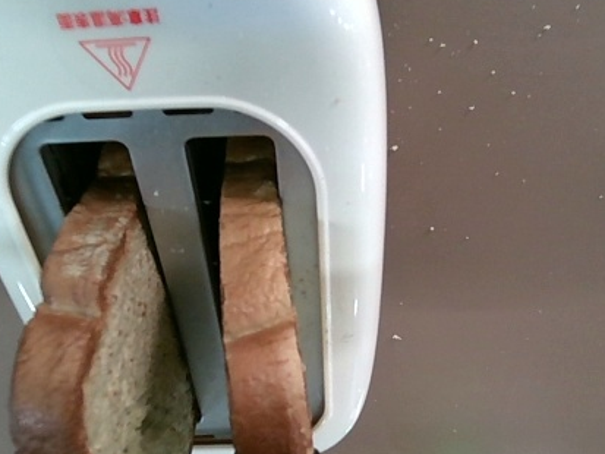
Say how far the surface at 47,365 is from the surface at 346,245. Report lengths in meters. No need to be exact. 0.09 m
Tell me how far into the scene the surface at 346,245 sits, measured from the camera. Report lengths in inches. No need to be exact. 7 in
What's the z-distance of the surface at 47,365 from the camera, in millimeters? 132 mm
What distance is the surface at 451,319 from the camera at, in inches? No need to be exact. 16 in
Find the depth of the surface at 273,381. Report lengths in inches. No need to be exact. 5 in
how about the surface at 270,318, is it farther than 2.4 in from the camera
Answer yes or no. yes
